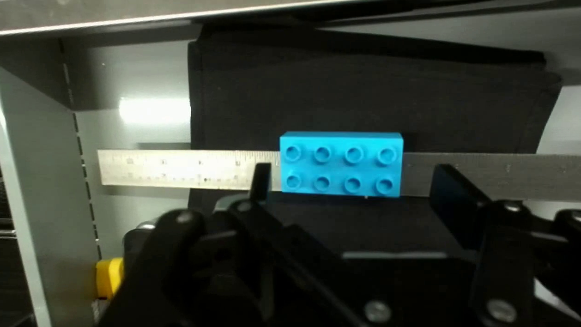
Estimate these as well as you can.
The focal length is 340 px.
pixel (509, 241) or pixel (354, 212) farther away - Pixel (354, 212).
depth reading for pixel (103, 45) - 24 cm.
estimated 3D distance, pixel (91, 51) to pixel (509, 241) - 27 cm.
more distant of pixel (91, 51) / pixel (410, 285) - Pixel (91, 51).
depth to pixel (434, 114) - 21 cm.
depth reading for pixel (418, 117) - 21 cm.
